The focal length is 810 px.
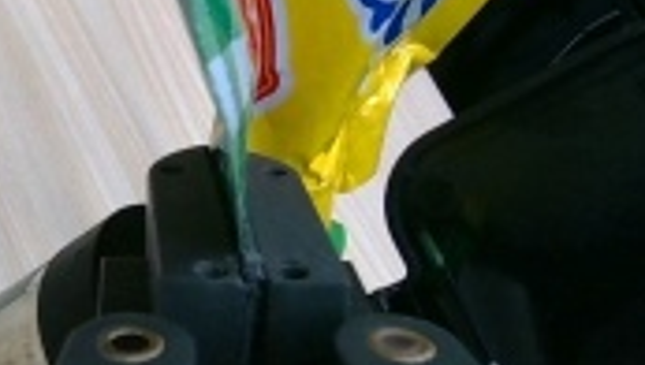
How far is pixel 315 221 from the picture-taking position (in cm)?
9.3

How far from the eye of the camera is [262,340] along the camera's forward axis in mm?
81

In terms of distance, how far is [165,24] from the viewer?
1.098 ft

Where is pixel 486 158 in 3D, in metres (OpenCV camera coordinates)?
(0.032, -0.005, 0.176)

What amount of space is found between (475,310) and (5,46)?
163 mm

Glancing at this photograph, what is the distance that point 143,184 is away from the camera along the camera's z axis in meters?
0.269

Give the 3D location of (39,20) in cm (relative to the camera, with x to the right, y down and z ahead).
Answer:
(-9.7, -5.6, 26.5)

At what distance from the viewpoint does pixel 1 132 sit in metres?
0.226

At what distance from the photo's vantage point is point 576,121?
0.171 m

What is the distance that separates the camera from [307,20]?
116 mm

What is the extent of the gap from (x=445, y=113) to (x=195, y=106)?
0.308 m

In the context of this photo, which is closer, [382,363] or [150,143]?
[382,363]

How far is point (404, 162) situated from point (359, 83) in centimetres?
5.6

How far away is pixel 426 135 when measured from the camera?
181 millimetres

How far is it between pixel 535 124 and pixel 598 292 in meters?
0.034

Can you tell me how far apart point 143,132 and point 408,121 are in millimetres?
272

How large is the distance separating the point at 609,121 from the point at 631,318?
0.037 metres

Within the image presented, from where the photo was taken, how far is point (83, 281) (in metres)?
0.094

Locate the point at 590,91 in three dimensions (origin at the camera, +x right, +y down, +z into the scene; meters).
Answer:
(0.050, -0.018, 0.170)
